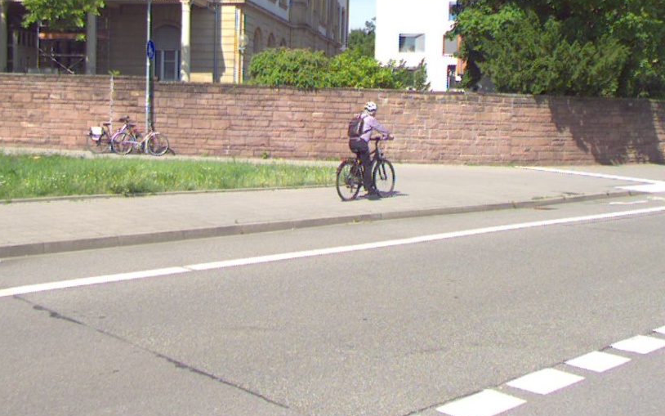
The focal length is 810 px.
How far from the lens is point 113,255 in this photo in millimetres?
9010

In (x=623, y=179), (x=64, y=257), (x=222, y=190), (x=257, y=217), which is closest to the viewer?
(x=64, y=257)

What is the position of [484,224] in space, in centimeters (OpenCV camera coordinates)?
(230, 21, 1298)

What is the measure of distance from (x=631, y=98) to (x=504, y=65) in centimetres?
624

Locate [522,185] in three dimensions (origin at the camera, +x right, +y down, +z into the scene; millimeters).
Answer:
(4266, -519, 19113)

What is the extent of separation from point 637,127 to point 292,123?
13.7 m

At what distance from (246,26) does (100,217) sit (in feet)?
89.1

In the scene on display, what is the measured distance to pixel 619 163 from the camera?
99.0 feet

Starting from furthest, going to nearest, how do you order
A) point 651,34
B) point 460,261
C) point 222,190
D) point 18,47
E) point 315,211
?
point 18,47 → point 651,34 → point 222,190 → point 315,211 → point 460,261

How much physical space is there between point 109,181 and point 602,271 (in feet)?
25.2

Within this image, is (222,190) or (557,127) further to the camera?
(557,127)

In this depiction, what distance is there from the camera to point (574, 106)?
28689 millimetres

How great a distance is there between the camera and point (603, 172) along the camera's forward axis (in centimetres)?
2553

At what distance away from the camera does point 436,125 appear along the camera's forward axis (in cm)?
2618

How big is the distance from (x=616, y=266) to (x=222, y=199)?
638 centimetres

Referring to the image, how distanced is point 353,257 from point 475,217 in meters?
5.01

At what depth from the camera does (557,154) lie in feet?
93.6

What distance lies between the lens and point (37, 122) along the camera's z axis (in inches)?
961

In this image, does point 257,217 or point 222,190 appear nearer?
point 257,217

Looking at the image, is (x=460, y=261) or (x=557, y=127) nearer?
(x=460, y=261)

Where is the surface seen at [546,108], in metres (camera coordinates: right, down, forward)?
(7.12, -3.25, 28.01)

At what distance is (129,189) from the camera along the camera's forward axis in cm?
1321

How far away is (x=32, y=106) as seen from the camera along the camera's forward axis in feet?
79.8
